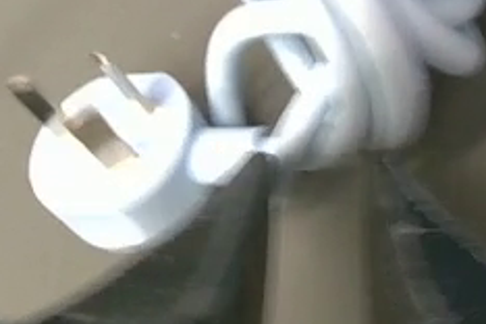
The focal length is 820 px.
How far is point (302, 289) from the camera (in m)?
0.165
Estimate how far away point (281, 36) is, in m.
0.148
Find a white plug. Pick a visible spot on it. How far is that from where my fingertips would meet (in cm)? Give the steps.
Where the fingertips would meet: at (320, 171), depth ≈ 14.9 cm
White plug: at (125, 163), depth ≈ 16.2 cm
Forward = object depth − fingertip depth = 16.2 − 14.9 = 1.3 cm
Right of the fingertips ≈ -3.9 cm
Down from the fingertips ≈ 0.0 cm
Distance = √(forward² + right² + down²) = √(1.3² + (-3.9)² + 0.0²) = 4.1 cm
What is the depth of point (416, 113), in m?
0.139
